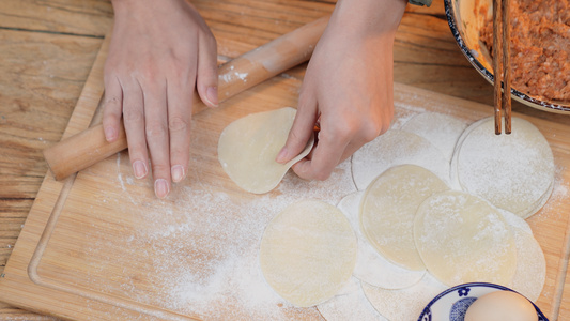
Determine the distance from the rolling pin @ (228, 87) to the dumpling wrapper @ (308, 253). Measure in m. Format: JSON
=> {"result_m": 0.141}
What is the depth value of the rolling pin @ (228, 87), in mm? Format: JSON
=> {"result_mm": 549}
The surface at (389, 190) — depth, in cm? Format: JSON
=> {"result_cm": 53.6}
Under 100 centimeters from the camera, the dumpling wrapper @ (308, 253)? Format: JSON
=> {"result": true}
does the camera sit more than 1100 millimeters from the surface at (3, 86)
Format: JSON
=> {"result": false}
